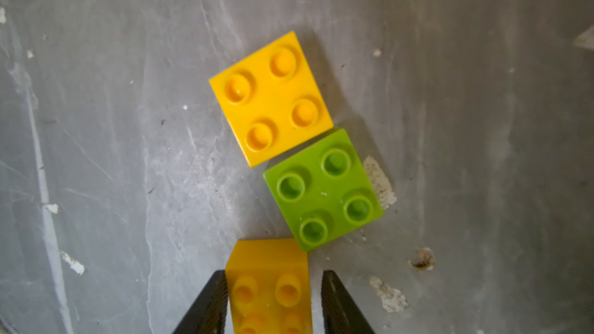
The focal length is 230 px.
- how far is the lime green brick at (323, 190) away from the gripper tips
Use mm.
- about 45 mm
